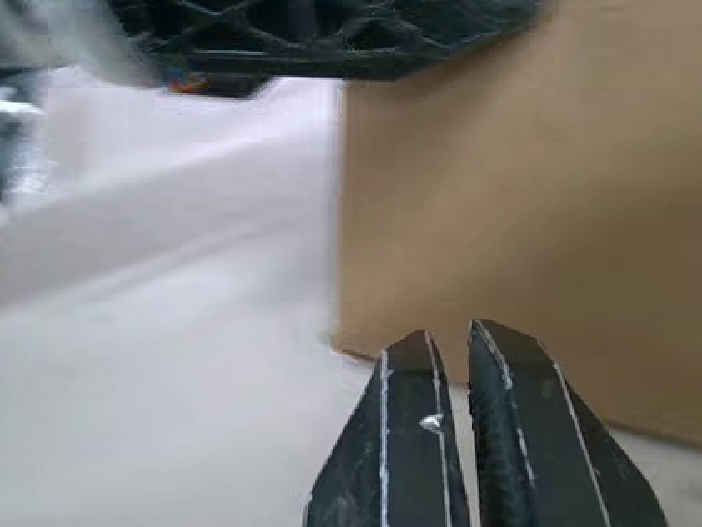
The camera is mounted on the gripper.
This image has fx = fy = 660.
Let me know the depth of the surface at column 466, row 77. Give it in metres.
0.130
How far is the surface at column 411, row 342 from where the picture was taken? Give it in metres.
0.083
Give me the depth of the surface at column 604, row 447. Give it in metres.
0.066
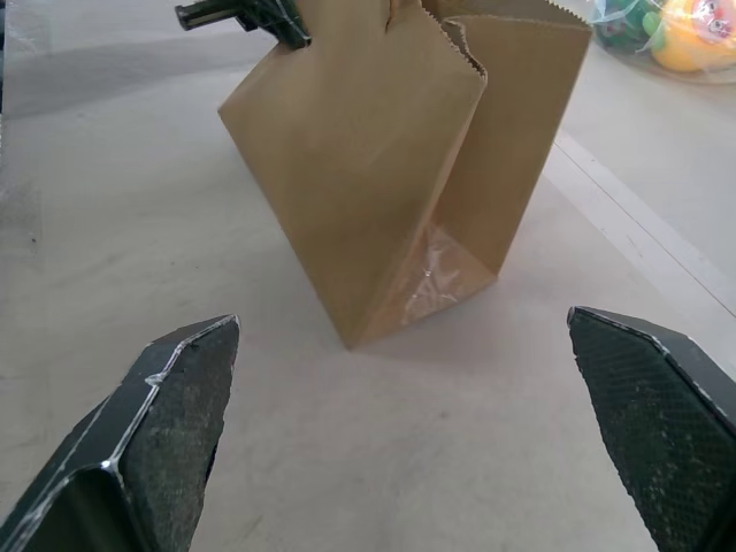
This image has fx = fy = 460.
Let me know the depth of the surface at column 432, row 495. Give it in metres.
0.193
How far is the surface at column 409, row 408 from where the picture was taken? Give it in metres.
0.217
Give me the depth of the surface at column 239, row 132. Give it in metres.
0.293
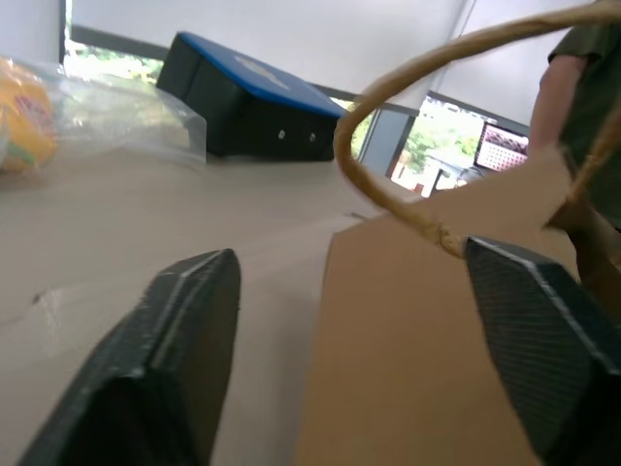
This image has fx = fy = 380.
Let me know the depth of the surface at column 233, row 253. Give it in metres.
0.094
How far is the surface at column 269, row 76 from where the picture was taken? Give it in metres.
0.659
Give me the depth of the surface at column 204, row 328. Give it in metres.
0.067
